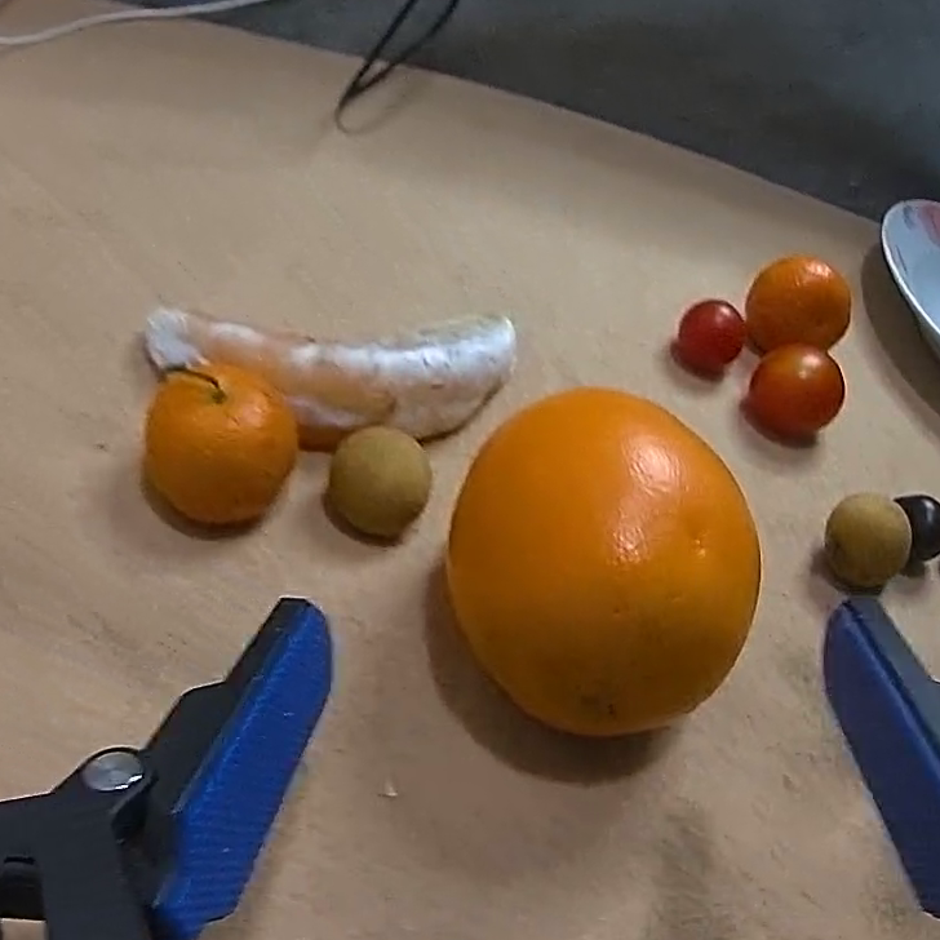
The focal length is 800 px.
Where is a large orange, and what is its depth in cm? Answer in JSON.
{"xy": [604, 539], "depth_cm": 13.6}
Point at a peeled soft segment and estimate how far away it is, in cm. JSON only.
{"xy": [425, 381], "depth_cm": 20.4}
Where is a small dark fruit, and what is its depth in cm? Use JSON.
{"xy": [927, 521], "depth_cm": 23.2}
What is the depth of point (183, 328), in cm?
18.8
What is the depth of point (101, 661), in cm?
13.6
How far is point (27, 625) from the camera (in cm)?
13.3
